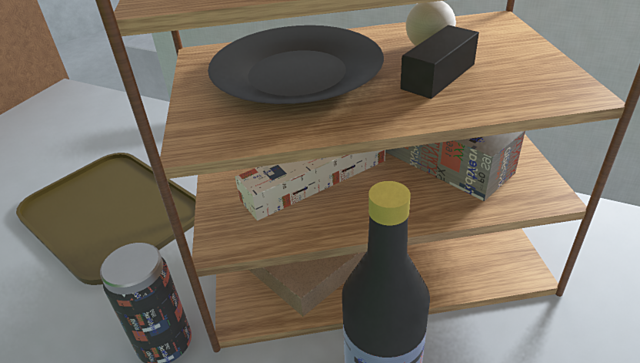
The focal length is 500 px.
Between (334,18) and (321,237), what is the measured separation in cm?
77.6

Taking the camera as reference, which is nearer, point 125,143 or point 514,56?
point 514,56

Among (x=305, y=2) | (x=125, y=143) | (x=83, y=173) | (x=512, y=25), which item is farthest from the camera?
(x=125, y=143)

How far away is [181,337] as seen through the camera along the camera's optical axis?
59.6 cm

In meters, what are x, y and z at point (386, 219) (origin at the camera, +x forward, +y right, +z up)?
(0.359, 0.048, -0.027)

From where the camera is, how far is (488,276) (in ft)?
2.179

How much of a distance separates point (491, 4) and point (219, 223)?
75.1 centimetres

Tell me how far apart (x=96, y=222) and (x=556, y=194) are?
2.211 ft

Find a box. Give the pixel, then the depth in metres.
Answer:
[438, 61], 0.488 metres

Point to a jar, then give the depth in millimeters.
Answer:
[146,303], 530 millimeters

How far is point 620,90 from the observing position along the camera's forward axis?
3.279 feet

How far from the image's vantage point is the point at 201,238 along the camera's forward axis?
1.839 feet

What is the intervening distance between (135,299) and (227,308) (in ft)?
0.498

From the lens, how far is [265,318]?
0.632m

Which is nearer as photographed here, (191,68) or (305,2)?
(305,2)

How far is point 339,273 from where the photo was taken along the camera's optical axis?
649 millimetres

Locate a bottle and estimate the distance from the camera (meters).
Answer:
(385, 289), 0.396 meters

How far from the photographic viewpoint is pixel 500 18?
657 millimetres

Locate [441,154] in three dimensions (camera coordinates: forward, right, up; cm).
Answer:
(59.5, 14.4, 3.2)

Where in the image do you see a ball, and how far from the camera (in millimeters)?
[428,20], 556 millimeters

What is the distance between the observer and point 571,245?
71.4 cm
